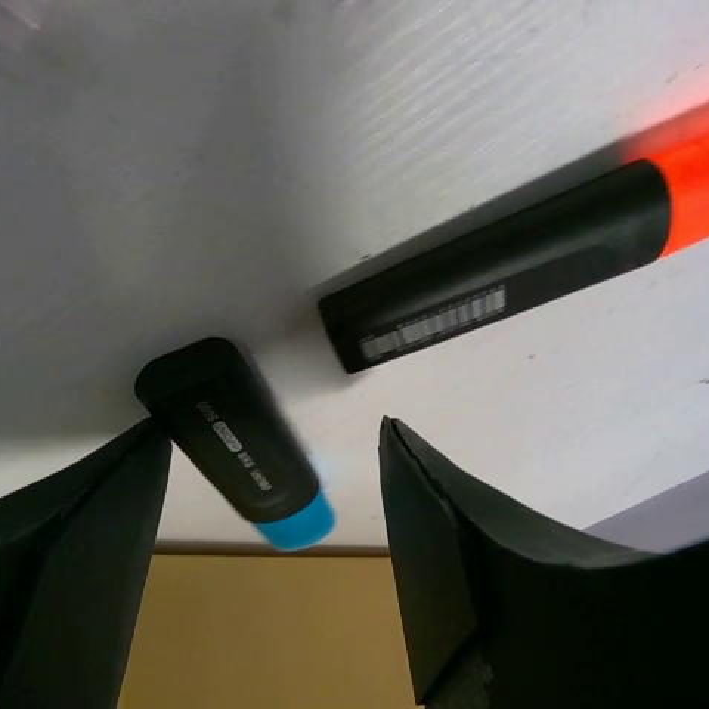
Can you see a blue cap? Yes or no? Yes.
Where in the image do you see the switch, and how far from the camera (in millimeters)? Not visible.
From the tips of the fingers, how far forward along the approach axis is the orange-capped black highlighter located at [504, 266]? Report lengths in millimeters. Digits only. 9
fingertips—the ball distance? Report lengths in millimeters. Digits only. No ball in this image.
